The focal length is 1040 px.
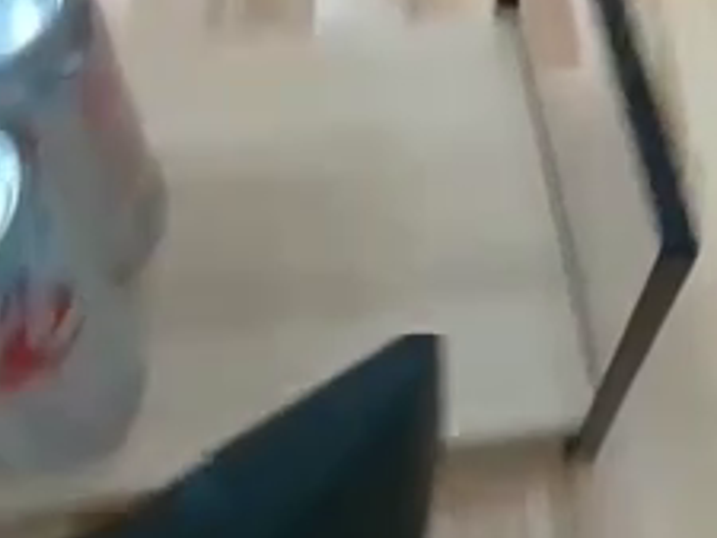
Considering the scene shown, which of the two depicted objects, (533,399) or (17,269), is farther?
(533,399)

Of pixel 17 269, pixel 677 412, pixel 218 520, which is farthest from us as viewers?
pixel 677 412

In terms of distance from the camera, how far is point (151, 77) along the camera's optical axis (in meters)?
0.46

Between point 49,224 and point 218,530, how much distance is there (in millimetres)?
241

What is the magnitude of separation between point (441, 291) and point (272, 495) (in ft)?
1.11

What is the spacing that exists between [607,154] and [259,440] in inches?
16.78

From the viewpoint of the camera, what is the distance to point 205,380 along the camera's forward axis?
0.40 m

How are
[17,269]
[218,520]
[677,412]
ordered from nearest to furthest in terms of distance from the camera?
1. [218,520]
2. [17,269]
3. [677,412]

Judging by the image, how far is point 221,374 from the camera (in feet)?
1.30

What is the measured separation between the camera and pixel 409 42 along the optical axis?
1.527ft

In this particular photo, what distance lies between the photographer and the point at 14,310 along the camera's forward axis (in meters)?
0.29

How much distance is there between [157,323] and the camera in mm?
407

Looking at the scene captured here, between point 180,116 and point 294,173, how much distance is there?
5.6cm

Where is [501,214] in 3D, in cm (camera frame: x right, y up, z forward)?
(5.9, 2.2, 42.2)

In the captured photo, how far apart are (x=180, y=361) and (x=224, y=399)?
0.074 ft

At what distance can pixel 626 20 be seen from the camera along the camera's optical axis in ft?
0.96

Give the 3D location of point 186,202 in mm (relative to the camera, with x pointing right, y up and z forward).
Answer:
(-65, 27, 432)

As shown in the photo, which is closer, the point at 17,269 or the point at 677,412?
the point at 17,269

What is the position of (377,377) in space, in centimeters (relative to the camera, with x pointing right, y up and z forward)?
(0.2, -1.0, 9.5)

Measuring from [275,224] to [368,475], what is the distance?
1.130ft

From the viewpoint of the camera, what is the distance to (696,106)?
497 millimetres

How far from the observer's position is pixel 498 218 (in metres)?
0.42
